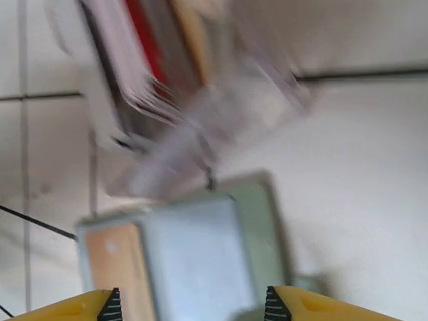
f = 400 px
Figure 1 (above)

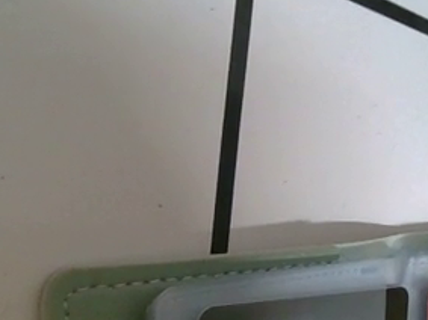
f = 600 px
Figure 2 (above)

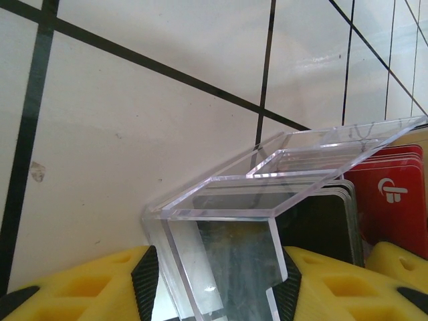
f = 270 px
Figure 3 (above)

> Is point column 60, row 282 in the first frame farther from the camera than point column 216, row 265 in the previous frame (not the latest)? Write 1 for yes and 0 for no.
1
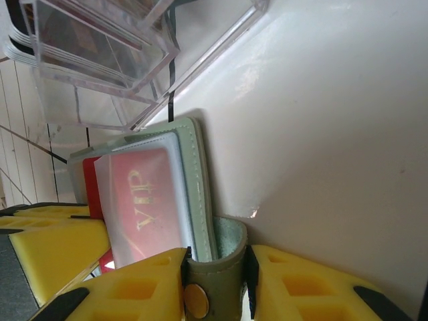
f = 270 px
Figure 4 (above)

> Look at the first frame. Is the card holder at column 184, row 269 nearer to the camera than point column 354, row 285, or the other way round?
Point column 354, row 285.
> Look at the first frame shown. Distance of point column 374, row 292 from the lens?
145 mm.
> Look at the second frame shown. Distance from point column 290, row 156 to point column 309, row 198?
10 mm.
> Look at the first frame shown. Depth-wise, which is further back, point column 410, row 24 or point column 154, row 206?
Point column 154, row 206.
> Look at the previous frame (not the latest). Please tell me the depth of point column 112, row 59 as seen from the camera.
89 mm.
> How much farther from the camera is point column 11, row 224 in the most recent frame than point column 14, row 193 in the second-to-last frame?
57 mm.
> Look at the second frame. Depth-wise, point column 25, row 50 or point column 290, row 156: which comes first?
Point column 25, row 50.
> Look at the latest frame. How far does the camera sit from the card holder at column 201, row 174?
104 mm.
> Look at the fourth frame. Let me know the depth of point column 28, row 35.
76 mm.
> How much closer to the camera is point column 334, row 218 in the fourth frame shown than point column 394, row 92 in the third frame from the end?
65 mm.
